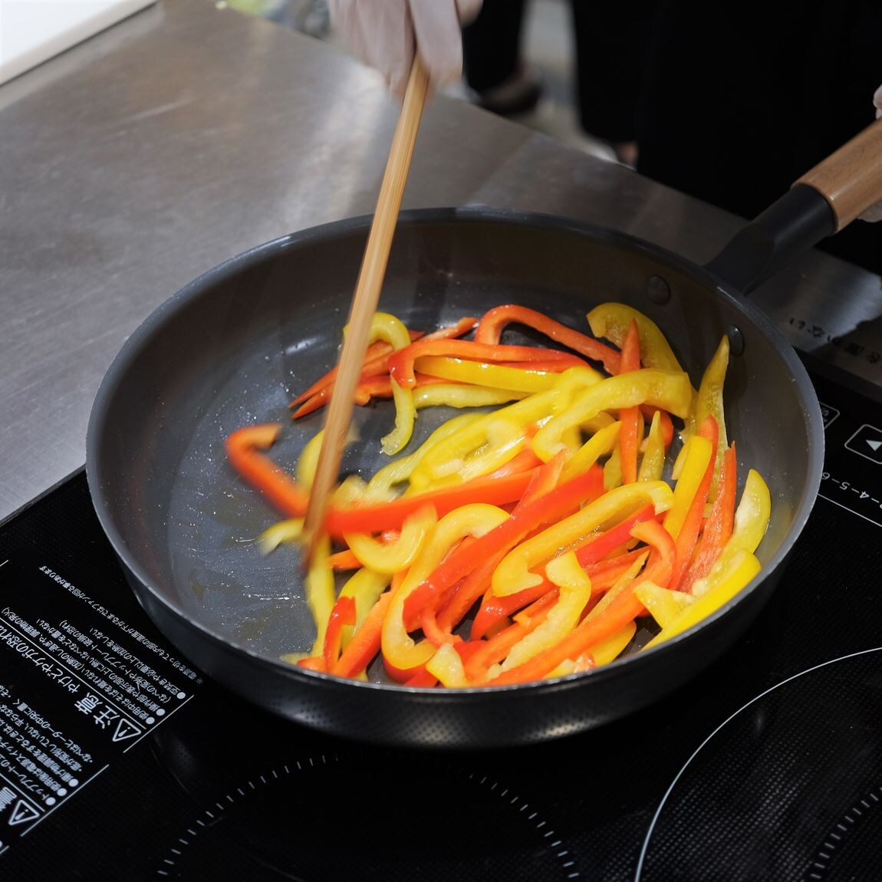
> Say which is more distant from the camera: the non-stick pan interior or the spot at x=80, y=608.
The non-stick pan interior sits farther back.
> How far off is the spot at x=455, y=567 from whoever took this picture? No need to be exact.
About 58 centimeters.
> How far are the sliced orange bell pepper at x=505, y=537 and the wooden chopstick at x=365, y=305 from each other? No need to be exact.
Best guess: 10 centimeters.
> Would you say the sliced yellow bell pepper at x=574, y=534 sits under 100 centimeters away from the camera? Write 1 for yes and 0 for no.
1
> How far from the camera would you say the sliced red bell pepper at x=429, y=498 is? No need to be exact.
Roughly 61 centimeters.
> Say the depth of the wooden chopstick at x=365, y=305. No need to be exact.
60 centimeters from the camera.
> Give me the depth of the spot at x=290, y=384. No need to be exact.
About 68 centimeters.
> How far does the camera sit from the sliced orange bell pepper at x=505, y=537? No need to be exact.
It's roughly 59 centimeters from the lens.
